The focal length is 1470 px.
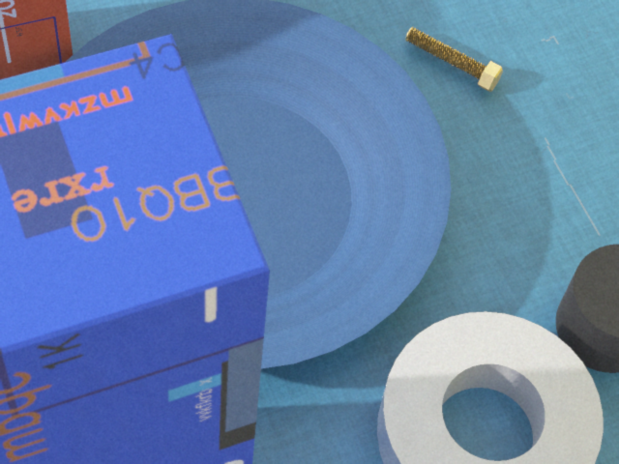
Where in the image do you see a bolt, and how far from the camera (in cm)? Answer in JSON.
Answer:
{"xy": [456, 59], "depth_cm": 53.0}

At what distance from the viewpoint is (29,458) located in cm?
30.0

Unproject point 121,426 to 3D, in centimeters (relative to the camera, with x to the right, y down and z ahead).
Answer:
(-3.9, 4.0, 30.4)

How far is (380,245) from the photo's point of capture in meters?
0.485

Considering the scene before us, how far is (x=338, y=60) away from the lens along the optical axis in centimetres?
51.5

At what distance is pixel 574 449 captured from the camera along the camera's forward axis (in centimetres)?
44.6

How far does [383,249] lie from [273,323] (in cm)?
4.5

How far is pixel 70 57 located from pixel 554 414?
0.208 metres

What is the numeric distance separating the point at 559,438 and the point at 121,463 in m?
0.172

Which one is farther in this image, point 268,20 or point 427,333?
point 268,20

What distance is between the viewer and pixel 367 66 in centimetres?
51.2

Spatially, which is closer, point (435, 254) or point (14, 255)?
point (14, 255)

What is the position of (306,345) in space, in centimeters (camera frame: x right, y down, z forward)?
(-0.1, 3.5, 45.7)

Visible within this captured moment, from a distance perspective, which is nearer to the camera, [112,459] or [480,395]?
[112,459]

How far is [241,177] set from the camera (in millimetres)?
503

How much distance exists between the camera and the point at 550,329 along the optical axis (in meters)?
0.487

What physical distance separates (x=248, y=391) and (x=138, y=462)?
0.032 meters

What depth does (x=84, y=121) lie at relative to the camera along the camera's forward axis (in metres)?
0.278
